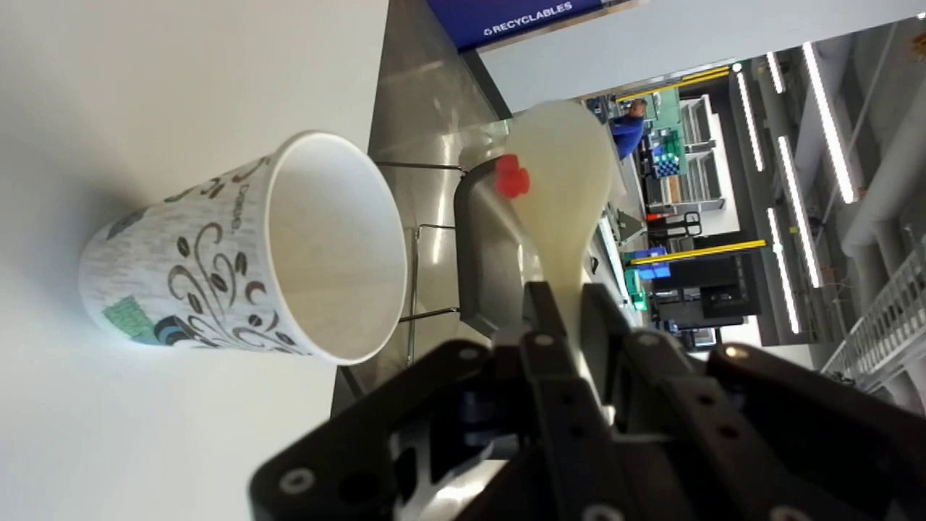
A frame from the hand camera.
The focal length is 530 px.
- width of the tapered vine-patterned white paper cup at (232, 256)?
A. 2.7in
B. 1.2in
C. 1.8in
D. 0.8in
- A.
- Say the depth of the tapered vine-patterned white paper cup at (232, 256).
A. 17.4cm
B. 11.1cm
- A.
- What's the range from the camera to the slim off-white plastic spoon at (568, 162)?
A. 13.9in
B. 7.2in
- B.
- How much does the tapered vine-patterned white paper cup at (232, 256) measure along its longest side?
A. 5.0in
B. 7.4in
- A.
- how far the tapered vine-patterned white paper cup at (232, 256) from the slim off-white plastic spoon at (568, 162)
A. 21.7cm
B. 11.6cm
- B.
